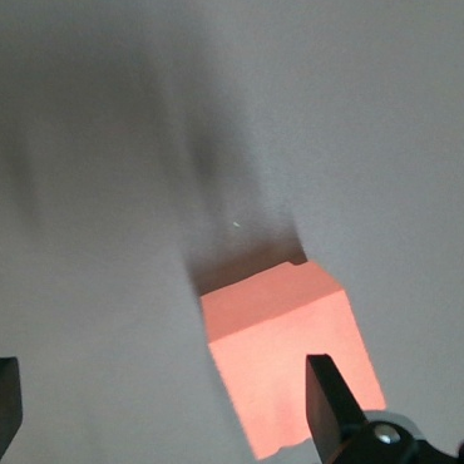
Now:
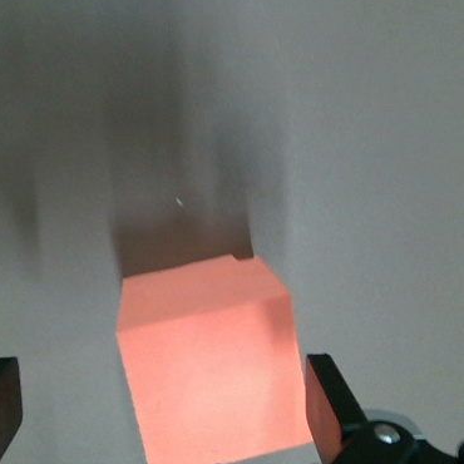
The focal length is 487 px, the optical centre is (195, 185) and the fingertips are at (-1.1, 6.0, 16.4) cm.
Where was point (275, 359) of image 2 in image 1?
[342, 349]
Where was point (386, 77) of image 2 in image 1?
[396, 85]
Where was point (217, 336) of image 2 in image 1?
[291, 335]
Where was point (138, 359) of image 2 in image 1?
[229, 362]
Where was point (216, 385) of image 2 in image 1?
[297, 375]
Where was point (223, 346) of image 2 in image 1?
[298, 343]
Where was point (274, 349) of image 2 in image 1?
[340, 340]
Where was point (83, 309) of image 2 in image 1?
[171, 326]
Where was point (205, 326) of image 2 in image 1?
[279, 328]
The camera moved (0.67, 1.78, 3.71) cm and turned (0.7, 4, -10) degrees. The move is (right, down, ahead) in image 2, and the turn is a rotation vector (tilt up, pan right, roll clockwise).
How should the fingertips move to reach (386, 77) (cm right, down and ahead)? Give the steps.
In image 1: (396, 85)
Lens distortion: small
Without the rotation = (396, 85) rotated by (-0.7, -4, 10) degrees = (370, 126)
Shift in y = 126 - 77 = 49 px
Pixels from centre = 126 - 185 = -59 px
Depth = (focal length * move down - pixels from centre * move ahead) / shift = (487 * 1.78 - (-59) * 3.71) / 49 = (866.86 - (-218.89)) / 49 = 1085.75 / 49 = 22.2 cm
Right of the camera = (x - centre x) * depth / focal length = (386 - 195) * 22.2 / 487 = 8.7 cm
Down from the camera = (y - centre y) * depth / focal length = (77 - 185) * 22.2 / 487 = -4.9 cm
From the fingertips = (right, down, depth) - fingertips = (8.7, -4.9, 22.2) - (-1.1, 6.0, 16.4) = (9.8, -10.9, 5.8) cm
Between the fingers? no
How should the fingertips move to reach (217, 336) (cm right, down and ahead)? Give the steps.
In image 1: (291, 335)
Lens distortion: small
Without the rotation = (291, 335) rotated by (-0.7, -4, 10) degrees = (229, 351)
Shift in y = 351 - 336 = 15 px
Pixels from centre = 351 - 185 = 166 px
Depth = (focal length * move down - pixels from centre * move ahead) / shift = (487 * 1.78 - 166 * 3.71) / 15 = (866.86 - 615.86) / 15 = 251 / 15 = 16.7 cm
Right of the camera = (x - centre x) * depth / focal length = (217 - 195) * 16.7 / 487 = 0.8 cm
Down from the camera = (y - centre y) * depth / focal length = (336 - 185) * 16.7 / 487 = 5.2 cm
From the fingertips = (right, down, depth) - fingertips = (0.8, 5.2, 16.7) - (-1.1, 6.0, 16.4) = (1.9, -0.8, 0.3) cm
Between the fingers? yes
